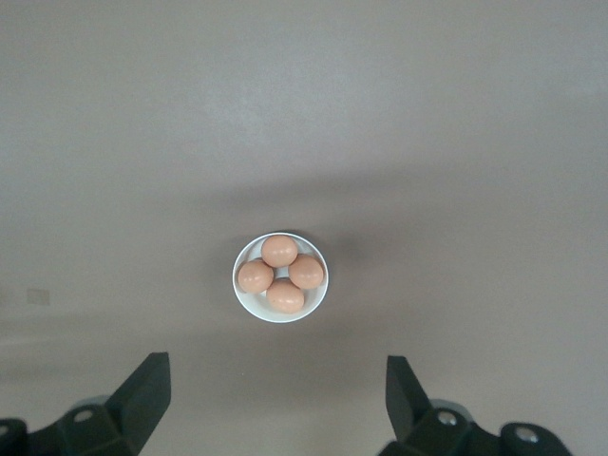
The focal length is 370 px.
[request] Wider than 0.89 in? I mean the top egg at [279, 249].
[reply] Yes.
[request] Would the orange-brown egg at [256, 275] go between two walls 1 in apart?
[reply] No.
